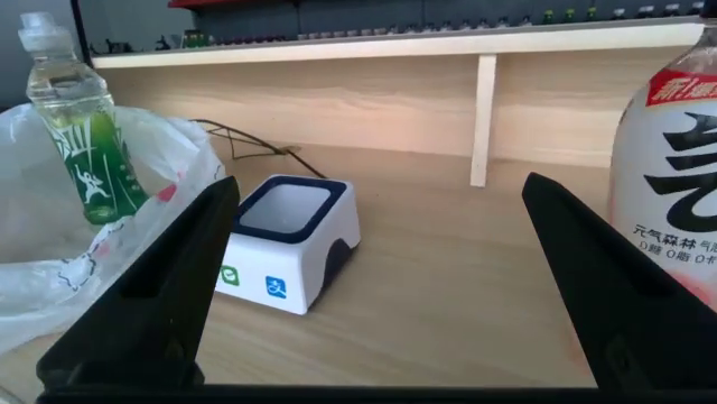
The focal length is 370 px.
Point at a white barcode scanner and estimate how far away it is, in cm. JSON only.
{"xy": [286, 242], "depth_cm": 28.0}
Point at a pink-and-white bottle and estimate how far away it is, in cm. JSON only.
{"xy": [673, 213], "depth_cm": 15.9}
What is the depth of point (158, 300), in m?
0.074
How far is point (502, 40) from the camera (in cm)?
38.3
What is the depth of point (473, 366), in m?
0.239
